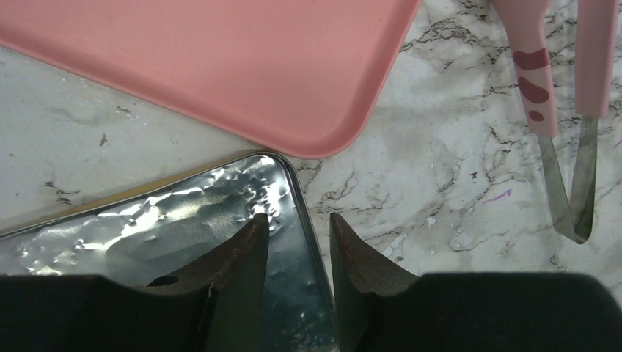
Prompt: What's the z-distance of the spot at 472,144 from the camera? In inches, please.
Response: 9

Prompt: Can you see whether the spot at 306,215 or the spot at 282,81 is farther from the camera?
Response: spot at 306,215

Prompt: I need the actual distance from the spot at 251,50 to the spot at 577,328, not the on-screen one. In inches, please.
Response: 7

